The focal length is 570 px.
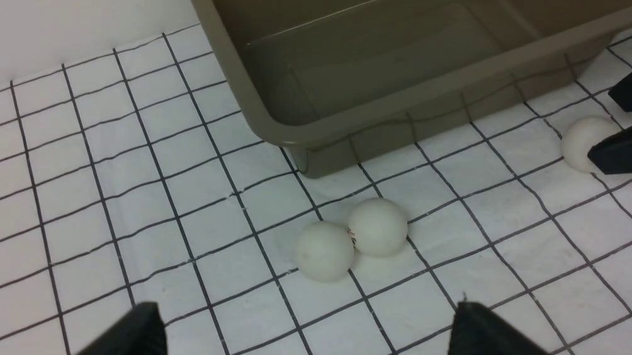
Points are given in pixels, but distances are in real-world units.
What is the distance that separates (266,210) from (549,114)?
0.772 ft

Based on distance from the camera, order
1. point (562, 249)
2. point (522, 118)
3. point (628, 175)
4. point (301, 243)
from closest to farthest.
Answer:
point (301, 243) → point (562, 249) → point (628, 175) → point (522, 118)

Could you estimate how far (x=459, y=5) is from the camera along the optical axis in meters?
0.540

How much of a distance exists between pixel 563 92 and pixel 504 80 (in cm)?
9.5

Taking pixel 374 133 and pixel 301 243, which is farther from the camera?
pixel 374 133

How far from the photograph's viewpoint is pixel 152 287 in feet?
1.260

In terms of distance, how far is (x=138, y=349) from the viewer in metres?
0.097

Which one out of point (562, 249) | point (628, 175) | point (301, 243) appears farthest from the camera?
point (628, 175)

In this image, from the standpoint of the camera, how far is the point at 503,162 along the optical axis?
0.433 metres

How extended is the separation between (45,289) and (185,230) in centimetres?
10.4

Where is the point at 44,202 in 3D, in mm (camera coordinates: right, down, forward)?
(-209, 20, 431)

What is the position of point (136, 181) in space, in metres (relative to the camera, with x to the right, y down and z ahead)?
(-0.140, 0.003, 0.439)

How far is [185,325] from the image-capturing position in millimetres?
366

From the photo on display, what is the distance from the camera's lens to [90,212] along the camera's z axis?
423mm

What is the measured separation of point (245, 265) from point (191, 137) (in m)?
0.129

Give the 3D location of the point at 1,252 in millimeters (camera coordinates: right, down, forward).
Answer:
(-229, 54, 406)

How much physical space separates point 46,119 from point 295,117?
0.214 meters

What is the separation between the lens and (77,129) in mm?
475

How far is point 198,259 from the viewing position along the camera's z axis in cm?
39.6

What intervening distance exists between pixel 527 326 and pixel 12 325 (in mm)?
336

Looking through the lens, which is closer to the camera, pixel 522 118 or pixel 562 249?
pixel 562 249

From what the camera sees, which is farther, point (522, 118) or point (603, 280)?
point (522, 118)

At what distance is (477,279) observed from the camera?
377 millimetres
